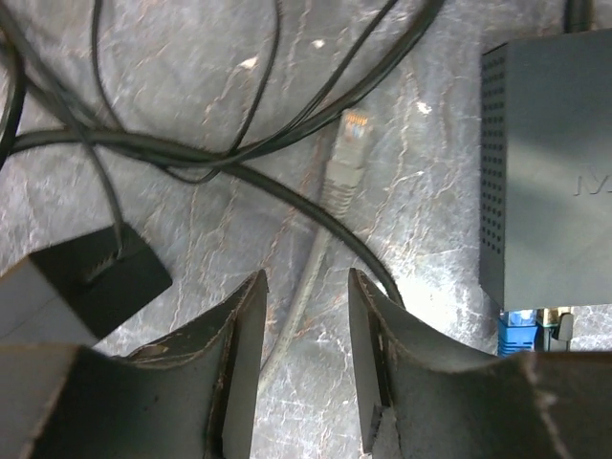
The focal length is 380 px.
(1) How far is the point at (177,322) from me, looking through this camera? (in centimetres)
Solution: 18.5
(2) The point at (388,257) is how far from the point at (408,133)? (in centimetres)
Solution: 5.5
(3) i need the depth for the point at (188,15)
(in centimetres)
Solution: 14.8
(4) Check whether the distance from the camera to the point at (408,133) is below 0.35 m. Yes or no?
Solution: Yes
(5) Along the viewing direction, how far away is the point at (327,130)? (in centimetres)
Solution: 15.7
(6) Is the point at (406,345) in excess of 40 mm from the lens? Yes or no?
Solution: Yes
